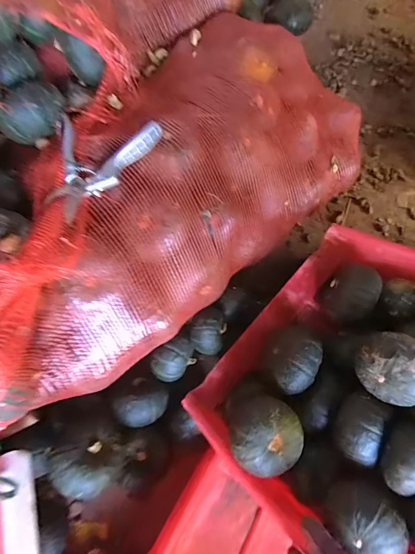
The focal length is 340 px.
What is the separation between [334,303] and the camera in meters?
0.559

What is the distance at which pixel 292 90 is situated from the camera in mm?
600

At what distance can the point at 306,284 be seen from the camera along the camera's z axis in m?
0.590

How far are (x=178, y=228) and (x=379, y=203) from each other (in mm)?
494

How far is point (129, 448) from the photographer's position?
564mm

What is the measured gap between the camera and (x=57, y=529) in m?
0.563

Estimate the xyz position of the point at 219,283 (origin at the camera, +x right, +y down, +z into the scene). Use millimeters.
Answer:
(20, 11, 560)

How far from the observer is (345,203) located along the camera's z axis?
0.742 meters

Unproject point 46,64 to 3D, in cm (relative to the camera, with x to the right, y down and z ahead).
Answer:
(-26.6, -35.0, 56.7)

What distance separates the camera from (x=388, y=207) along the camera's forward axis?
742mm

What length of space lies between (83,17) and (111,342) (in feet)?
1.472

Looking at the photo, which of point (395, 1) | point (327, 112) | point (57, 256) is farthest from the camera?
point (395, 1)

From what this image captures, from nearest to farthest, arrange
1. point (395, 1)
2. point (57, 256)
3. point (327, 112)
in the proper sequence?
point (57, 256)
point (327, 112)
point (395, 1)

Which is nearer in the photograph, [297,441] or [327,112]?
[297,441]

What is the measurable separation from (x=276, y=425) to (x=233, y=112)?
0.465 m

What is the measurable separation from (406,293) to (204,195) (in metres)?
0.339

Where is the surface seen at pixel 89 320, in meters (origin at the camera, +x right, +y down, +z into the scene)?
(-0.163, 0.060, 0.475)

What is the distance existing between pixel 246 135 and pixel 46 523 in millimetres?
700

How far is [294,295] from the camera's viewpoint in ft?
1.940

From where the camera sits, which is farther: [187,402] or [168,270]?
[187,402]

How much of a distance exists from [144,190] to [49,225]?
13.5 centimetres

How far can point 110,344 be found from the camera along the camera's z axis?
1.621 feet
